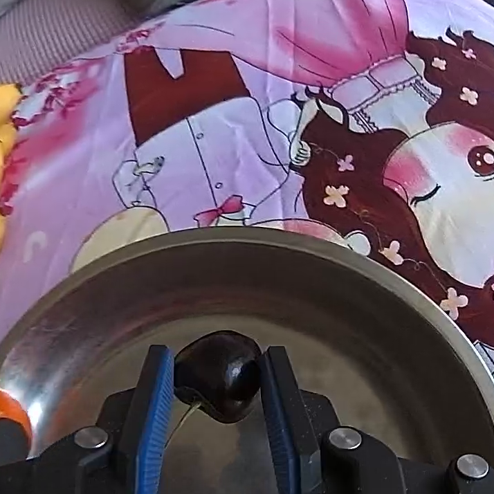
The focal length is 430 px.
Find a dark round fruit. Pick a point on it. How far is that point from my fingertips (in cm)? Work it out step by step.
Where the fingertips would meet: pixel (215, 362), depth ≈ 12.9 cm
Dark round fruit: pixel (222, 376), depth ≈ 12.4 cm
Ahead = object depth − fingertip depth = 12.4 − 12.9 = -0.5 cm
Right of the fingertips ≈ 0.2 cm
Down from the fingertips ≈ 0.3 cm
Distance = √(ahead² + right² + down²) = √((-0.5)² + 0.2² + 0.3²) = 0.6 cm
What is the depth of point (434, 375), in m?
0.137
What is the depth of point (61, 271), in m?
0.228
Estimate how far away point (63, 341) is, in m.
0.189
